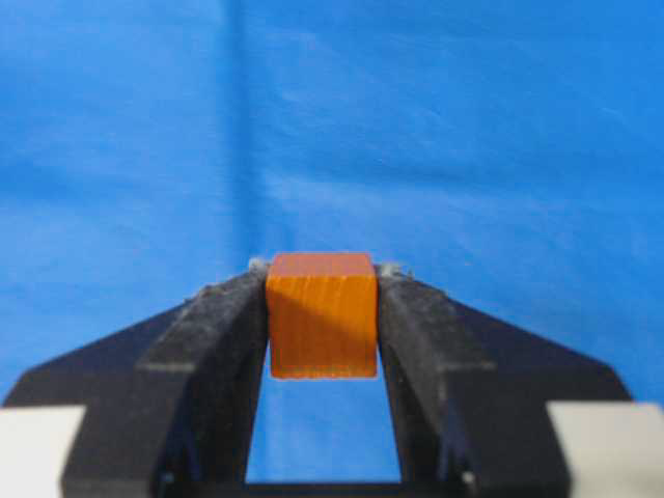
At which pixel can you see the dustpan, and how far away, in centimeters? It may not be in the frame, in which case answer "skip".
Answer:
skip
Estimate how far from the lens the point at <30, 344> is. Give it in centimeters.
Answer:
36.2 cm
